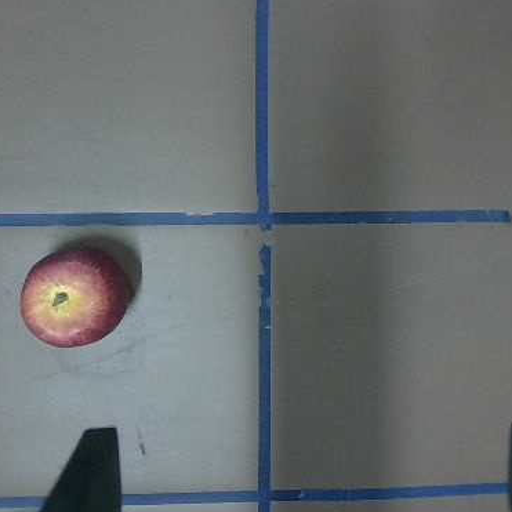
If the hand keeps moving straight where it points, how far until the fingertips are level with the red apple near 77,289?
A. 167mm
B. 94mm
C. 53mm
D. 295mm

D

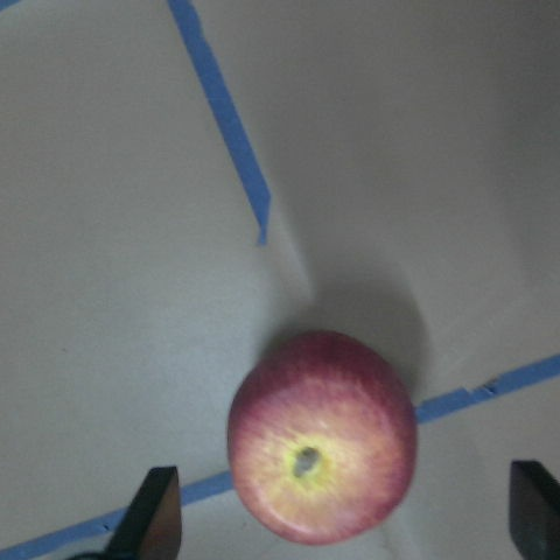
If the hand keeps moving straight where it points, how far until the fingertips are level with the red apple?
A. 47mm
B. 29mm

B

